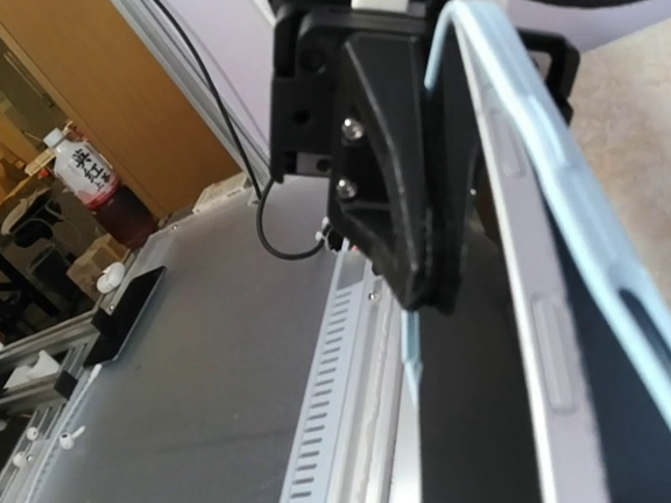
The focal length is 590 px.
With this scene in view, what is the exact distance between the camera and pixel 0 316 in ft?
10.258

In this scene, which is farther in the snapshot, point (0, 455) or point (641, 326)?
point (0, 455)

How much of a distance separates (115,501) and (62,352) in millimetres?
383

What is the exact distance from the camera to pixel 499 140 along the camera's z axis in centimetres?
9.7

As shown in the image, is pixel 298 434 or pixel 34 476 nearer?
pixel 298 434

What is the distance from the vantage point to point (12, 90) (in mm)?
4894

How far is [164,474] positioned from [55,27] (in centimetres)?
130.0

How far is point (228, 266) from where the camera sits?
709 millimetres

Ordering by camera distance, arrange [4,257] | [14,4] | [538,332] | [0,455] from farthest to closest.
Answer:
[4,257]
[14,4]
[0,455]
[538,332]

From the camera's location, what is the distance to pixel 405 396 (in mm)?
409

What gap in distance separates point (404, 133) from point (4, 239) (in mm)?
3615

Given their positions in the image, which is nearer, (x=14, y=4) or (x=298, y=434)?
(x=298, y=434)

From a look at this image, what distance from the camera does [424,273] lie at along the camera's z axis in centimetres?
12.9

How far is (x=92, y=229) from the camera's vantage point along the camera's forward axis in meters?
3.257

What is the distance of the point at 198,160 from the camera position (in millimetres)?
1598

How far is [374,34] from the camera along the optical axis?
0.163 m

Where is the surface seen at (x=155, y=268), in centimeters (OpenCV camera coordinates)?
(-25.1, 2.4, 81.0)

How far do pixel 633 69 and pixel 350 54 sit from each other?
502 millimetres

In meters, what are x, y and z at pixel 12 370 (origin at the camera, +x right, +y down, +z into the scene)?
(-0.513, 0.190, 0.862)

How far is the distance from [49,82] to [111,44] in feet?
0.707

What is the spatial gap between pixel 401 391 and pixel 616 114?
0.322 metres

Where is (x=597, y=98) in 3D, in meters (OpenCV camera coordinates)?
(0.255, -0.149, 0.544)

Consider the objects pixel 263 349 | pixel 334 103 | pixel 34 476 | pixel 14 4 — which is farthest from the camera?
pixel 14 4
